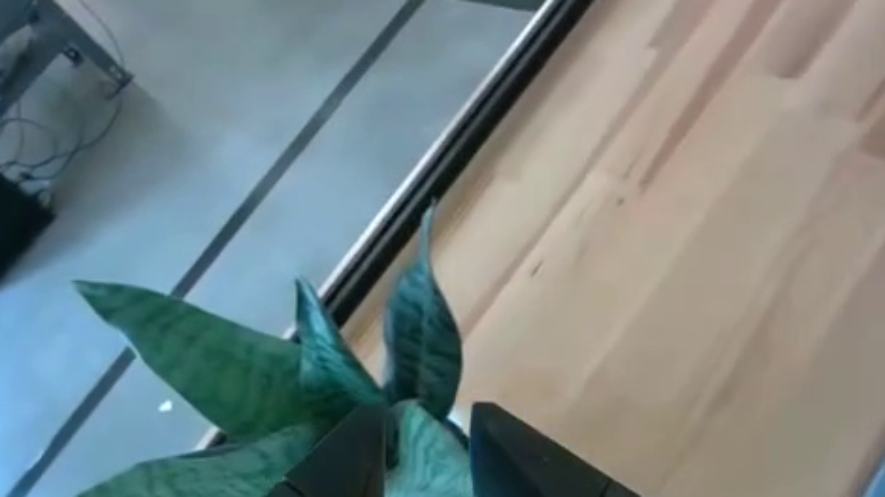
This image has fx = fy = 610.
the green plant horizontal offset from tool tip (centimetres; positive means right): -5.6
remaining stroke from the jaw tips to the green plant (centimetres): 14.6
